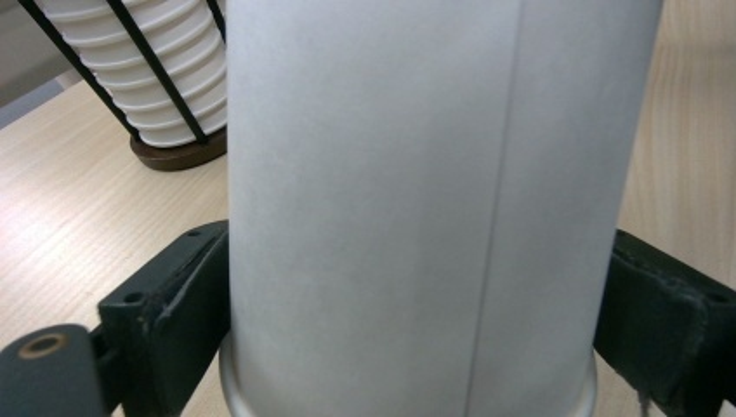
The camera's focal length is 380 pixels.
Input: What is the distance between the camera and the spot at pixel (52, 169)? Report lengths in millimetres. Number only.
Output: 304
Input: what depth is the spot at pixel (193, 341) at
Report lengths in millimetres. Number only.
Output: 70
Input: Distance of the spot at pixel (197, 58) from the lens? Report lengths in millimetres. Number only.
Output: 237
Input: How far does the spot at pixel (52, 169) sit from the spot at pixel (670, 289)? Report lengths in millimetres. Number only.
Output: 393
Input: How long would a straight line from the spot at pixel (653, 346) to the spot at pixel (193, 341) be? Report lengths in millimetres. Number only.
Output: 84
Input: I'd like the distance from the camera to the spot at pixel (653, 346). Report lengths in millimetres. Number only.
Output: 67
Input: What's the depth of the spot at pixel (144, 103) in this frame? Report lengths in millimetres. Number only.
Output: 241
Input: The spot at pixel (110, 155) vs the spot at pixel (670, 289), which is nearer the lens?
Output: spot at pixel (670, 289)
